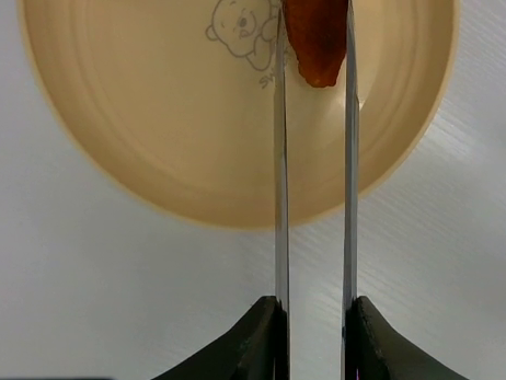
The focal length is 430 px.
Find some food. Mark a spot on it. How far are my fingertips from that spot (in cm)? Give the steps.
Where the fingertips would meet: pixel (314, 307), depth ~ 14.9 cm
Food: pixel (313, 11), depth ~ 19.4 cm
Ahead = object depth - fingertip depth = 19.4 - 14.9 = 4.5 cm
Right of the fingertips ~ 0.0 cm
Down from the fingertips ~ -12.9 cm
Total distance = sqrt(ahead**2 + right**2 + down**2) = sqrt(4.5**2 + 0.0**2 + (-12.9)**2) = 13.7 cm
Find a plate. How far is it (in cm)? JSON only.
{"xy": [156, 77], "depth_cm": 21.7}
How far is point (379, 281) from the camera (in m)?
0.248
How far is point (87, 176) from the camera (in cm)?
22.7
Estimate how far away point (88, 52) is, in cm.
21.0
